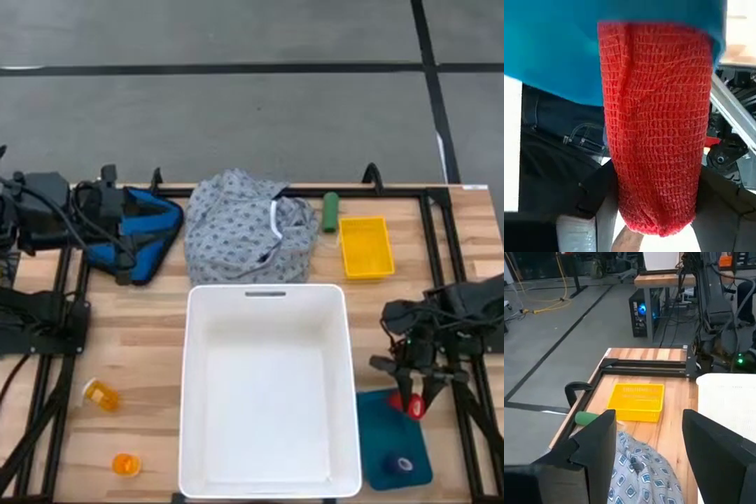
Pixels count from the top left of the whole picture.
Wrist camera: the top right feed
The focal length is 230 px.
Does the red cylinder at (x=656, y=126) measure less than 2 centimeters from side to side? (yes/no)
no
